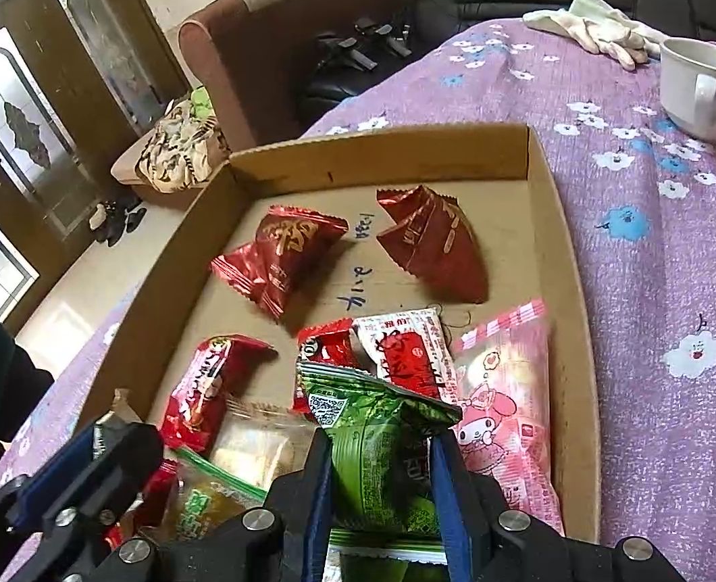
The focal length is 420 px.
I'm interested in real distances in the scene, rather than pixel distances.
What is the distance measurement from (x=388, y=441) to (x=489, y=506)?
32 mm

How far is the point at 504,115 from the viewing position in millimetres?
283

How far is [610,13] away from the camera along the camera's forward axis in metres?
0.36

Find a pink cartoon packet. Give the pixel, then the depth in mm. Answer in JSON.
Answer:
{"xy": [505, 400], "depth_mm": 126}

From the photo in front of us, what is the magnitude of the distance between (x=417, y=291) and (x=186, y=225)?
151 mm

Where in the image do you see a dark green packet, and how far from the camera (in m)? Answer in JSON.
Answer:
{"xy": [380, 447], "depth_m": 0.100}

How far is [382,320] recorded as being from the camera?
0.17 meters

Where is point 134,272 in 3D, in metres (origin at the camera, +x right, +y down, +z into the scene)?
(-1.189, -0.120, 1.980)

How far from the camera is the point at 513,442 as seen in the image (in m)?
0.12

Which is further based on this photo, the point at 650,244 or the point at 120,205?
the point at 120,205

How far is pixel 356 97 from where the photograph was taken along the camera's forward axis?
393mm

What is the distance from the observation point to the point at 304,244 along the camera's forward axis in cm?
20.7

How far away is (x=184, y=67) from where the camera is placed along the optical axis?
273.0 centimetres

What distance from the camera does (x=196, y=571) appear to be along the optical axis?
0.202 ft

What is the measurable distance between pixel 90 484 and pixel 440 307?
15.7 centimetres

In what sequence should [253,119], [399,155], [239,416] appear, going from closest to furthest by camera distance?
[239,416]
[399,155]
[253,119]

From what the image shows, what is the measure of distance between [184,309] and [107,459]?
137 mm

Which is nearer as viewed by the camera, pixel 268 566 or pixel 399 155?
pixel 268 566

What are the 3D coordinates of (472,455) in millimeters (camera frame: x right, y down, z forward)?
(36, 51, 120)
